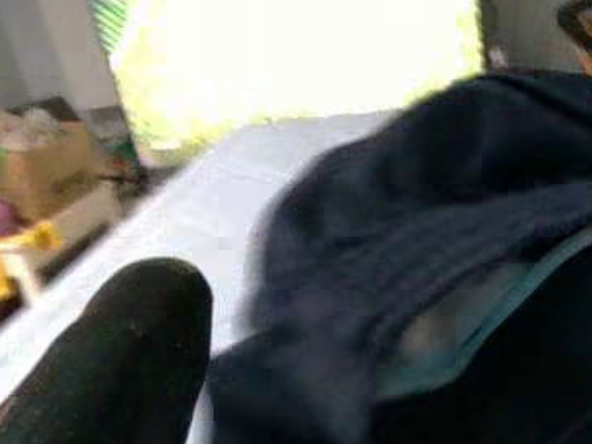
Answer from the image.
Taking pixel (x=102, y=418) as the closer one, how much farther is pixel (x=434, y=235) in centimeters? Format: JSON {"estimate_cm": 10.7}
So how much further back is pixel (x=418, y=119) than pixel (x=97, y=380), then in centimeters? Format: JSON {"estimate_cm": 17.6}
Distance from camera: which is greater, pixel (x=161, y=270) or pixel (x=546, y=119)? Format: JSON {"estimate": "pixel (x=546, y=119)"}
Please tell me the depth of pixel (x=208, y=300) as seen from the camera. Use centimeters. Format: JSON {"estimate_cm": 10.4}
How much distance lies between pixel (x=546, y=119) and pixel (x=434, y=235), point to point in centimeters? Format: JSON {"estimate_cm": 9.2}
